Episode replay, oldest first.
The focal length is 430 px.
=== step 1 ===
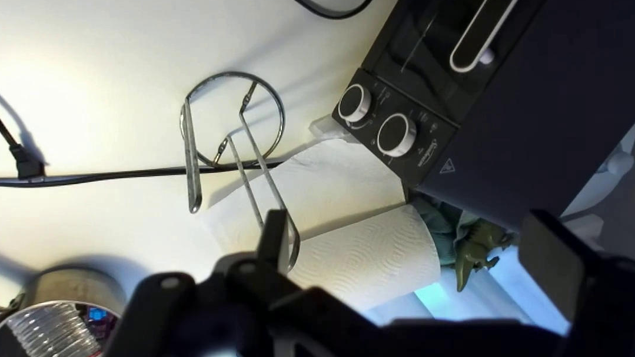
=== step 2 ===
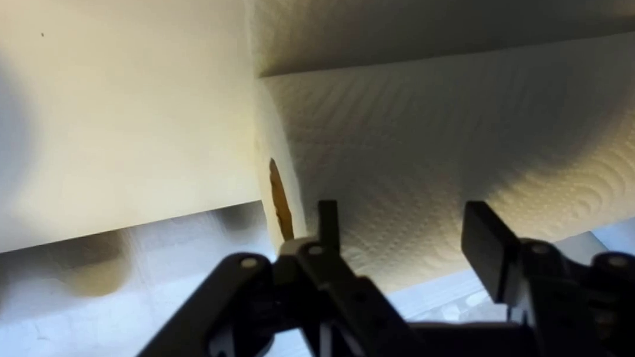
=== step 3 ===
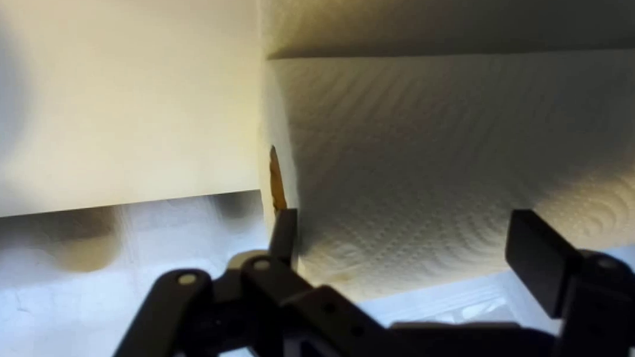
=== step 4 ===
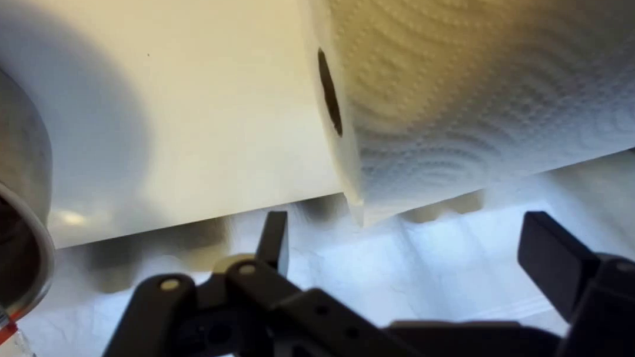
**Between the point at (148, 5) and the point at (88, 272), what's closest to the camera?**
point at (148, 5)

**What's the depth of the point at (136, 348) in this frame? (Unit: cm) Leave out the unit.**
8.7

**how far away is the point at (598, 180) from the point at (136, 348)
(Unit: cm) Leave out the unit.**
36.2

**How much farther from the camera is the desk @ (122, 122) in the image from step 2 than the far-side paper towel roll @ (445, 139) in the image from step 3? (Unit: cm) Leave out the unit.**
2.8

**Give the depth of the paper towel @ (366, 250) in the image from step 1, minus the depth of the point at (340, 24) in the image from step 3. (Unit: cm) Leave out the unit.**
38.1

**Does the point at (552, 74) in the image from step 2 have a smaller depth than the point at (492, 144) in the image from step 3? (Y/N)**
N

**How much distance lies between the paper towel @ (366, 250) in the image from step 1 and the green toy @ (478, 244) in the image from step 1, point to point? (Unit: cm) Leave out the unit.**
20.3

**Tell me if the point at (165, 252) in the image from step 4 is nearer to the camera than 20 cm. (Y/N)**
N

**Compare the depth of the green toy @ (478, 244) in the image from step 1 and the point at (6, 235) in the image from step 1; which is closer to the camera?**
point at (6, 235) in the image from step 1

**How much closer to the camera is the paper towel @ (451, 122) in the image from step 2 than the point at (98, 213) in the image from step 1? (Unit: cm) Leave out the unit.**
34.3

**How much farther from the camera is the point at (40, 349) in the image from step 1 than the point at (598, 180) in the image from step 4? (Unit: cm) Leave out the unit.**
16.3

